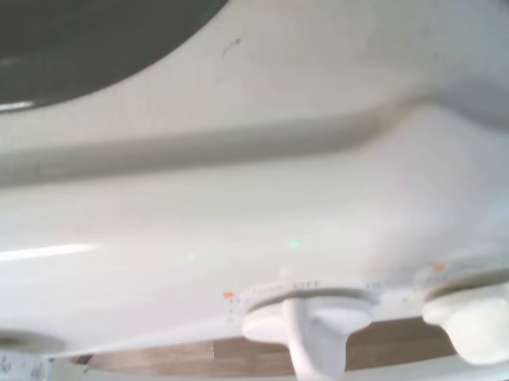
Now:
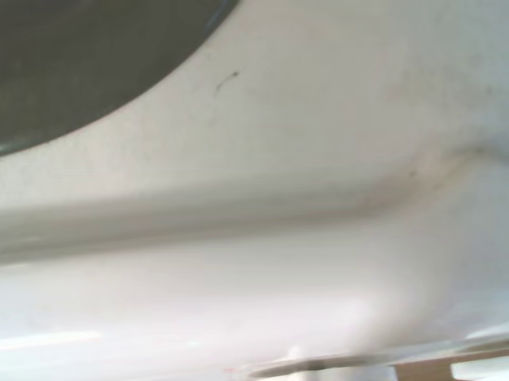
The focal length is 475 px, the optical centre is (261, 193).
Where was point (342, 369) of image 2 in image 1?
[325, 298]
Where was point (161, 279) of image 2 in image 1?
[180, 194]
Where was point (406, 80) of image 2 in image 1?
[371, 48]
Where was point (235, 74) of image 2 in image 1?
[238, 41]
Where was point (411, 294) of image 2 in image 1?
[374, 210]
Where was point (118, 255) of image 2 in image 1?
[146, 176]
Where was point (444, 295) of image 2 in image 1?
[399, 211]
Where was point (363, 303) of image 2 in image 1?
[336, 217]
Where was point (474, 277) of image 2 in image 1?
[422, 196]
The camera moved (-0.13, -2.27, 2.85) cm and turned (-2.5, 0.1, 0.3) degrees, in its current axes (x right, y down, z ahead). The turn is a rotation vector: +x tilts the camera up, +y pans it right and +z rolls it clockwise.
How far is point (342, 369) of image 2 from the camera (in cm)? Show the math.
Same point in image 1: (325, 298)
Lens distortion: small
With the camera's turn undone = (325, 298) rotated by (2.5, -0.1, -0.3) degrees = (324, 276)
Shift in y = 276 - 369 = -93 px
Pixels from centre = 276 - 193 = 83 px
Depth = (focal length × move down - pixels from centre × move ahead) / shift = (475 × (-2.27) - 83 × 2.85) / (-93) = (-1078.25 - 236.55) / (-93) = -1314.8 / (-93) = 14.1 cm
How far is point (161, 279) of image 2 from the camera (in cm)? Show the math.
Same point in image 1: (180, 194)
Lens distortion: small
With the camera's turn undone = (180, 194) rotated by (2.5, -0.1, -0.3) degrees = (179, 174)
Shift in y = 174 - 279 = -105 px
Pixels from centre = 174 - 193 = -19 px
Depth = (focal length × move down - pixels from centre × move ahead) / shift = (475 × (-2.27) - (-19) × 2.85) / (-105) = (-1078.25 - (-54.15)) / (-105) = -1024.1 / (-105) = 9.8 cm
